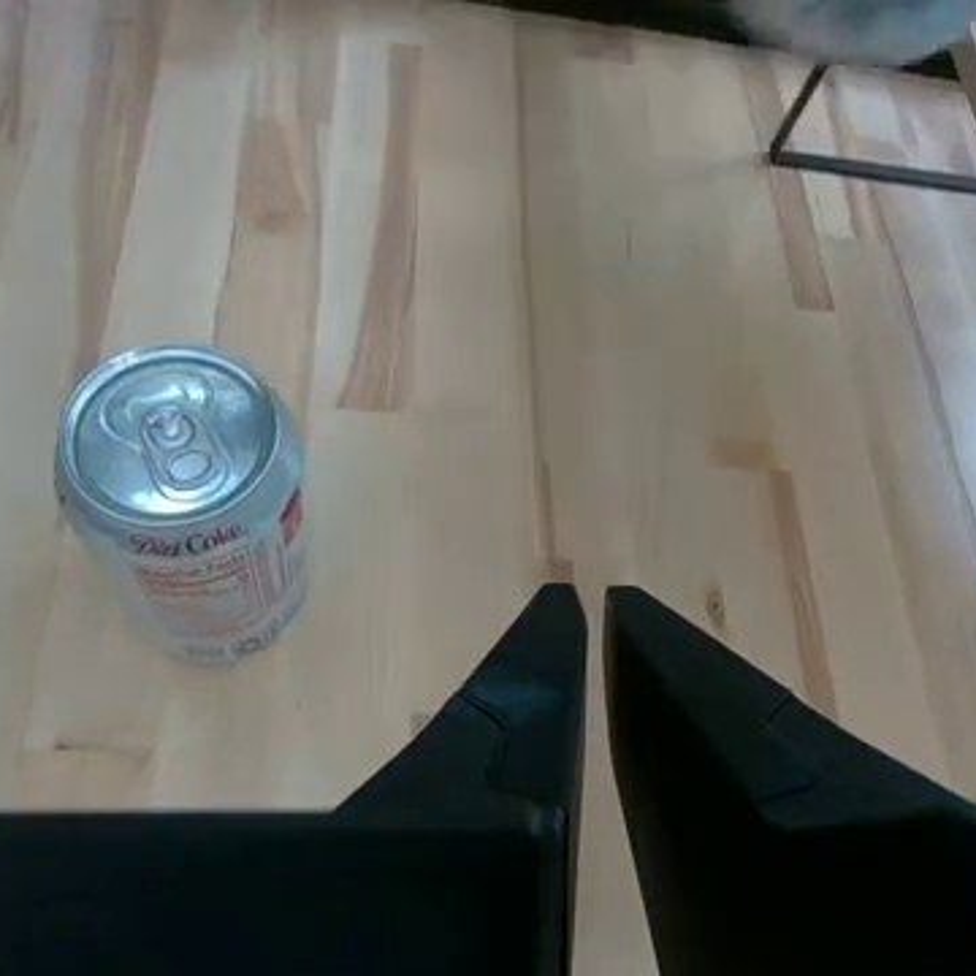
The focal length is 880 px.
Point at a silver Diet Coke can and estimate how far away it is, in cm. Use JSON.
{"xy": [180, 448], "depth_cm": 22.5}
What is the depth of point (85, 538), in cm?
22.7
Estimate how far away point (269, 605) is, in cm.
28.5
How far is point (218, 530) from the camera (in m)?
0.22
